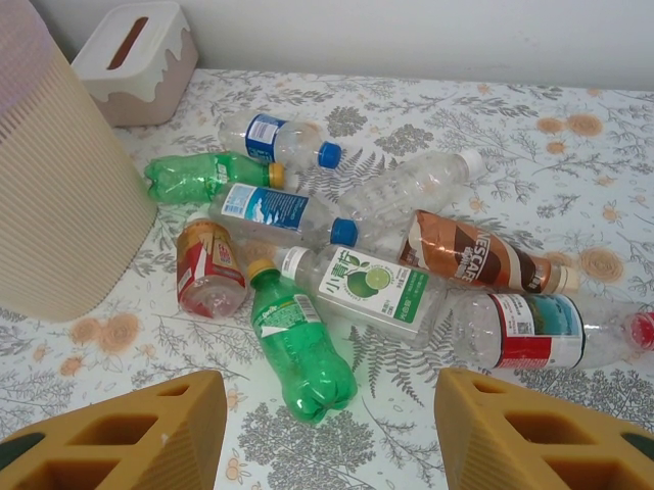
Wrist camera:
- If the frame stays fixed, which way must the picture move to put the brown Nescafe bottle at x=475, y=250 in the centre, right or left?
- Left
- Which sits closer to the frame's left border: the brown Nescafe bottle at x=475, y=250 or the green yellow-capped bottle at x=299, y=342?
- The green yellow-capped bottle
